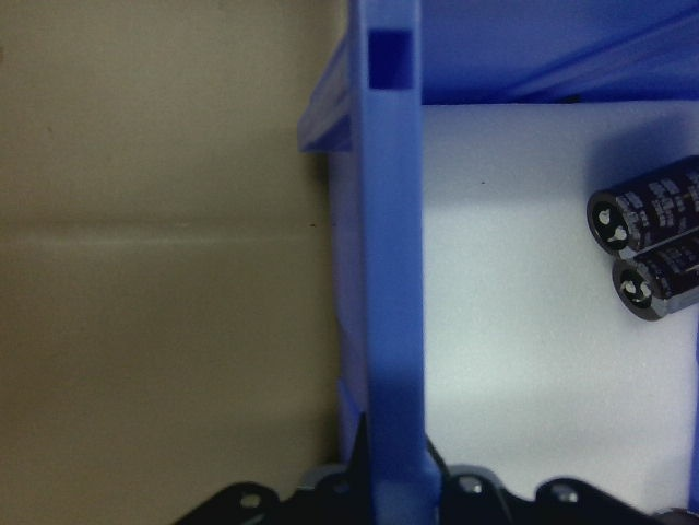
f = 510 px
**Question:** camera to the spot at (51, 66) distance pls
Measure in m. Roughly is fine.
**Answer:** 0.22 meters

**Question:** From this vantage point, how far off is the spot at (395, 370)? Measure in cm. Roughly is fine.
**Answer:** 10 centimeters

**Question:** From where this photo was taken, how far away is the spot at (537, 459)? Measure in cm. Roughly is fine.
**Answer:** 24 centimeters

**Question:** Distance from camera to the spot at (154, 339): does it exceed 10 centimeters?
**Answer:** yes

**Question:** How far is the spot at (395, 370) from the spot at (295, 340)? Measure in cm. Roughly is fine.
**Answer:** 16 centimeters

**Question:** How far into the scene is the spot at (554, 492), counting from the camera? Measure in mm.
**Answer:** 110 millimeters

